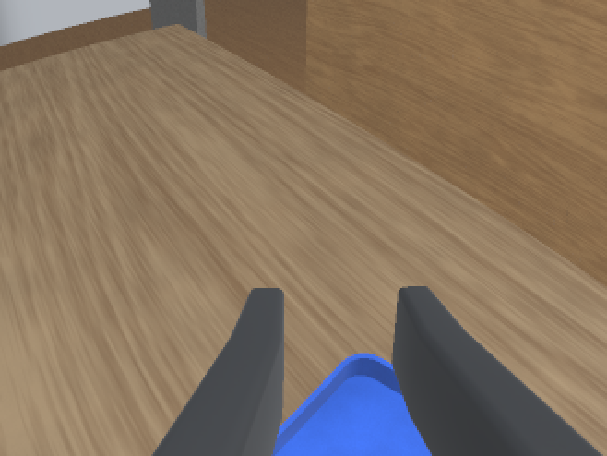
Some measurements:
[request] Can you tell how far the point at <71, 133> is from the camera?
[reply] Approx. 18.2 in
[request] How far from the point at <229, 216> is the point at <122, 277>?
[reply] Approx. 3.7 in
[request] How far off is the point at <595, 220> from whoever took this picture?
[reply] Approx. 22.8 in
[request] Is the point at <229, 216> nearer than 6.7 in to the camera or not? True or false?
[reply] False
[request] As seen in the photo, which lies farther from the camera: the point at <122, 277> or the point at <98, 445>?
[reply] The point at <122, 277>
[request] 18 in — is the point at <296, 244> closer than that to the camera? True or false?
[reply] True
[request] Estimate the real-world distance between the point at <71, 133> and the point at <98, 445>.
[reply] Approx. 13.6 in
